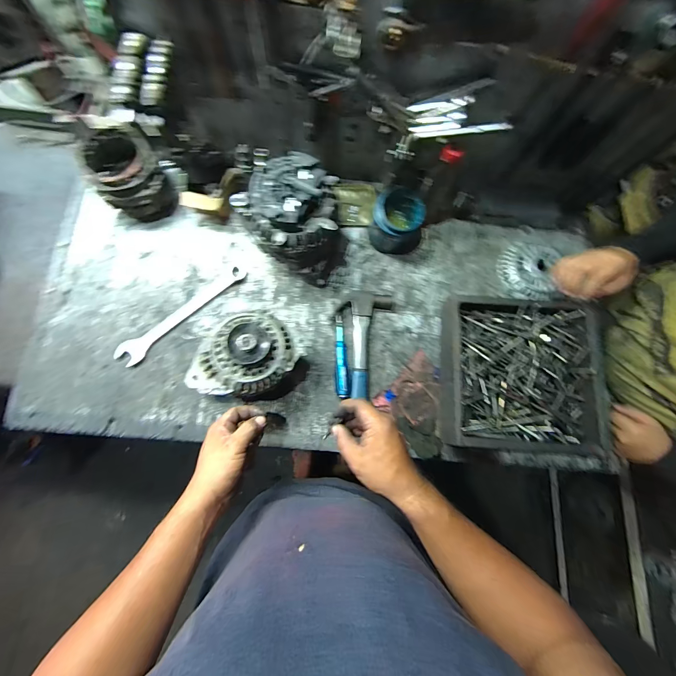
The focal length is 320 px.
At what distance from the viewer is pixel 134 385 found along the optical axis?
1.995ft

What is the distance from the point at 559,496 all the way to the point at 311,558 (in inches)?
56.84

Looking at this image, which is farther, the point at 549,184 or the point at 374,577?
the point at 549,184

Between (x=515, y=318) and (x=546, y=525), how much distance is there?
4.179 feet

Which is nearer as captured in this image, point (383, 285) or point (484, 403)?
point (484, 403)

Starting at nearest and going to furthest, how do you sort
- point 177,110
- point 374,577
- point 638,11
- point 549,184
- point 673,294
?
point 374,577 < point 638,11 < point 673,294 < point 177,110 < point 549,184

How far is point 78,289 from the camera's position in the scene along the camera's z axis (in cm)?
64.8

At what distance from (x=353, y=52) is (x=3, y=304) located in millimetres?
796

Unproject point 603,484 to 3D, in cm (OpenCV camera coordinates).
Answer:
(95.8, 53.0, 117.1)

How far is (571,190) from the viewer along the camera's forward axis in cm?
67.1

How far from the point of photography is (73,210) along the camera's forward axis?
69.3cm

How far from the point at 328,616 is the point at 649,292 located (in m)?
0.722

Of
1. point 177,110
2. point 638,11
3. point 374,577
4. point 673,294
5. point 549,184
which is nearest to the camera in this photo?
point 374,577

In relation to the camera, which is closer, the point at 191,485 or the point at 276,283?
the point at 191,485

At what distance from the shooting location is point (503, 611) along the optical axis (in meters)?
0.350

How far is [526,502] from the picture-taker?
56.13 inches

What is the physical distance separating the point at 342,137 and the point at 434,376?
0.495 metres

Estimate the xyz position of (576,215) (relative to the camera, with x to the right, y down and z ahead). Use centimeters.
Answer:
(52.5, -27.0, 71.5)

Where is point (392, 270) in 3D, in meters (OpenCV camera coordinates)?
(0.115, -0.143, 0.691)

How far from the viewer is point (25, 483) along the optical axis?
1.294 m

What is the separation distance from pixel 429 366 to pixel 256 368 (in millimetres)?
331

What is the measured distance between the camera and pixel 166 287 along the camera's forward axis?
65.3 centimetres

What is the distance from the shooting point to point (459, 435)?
0.526 meters
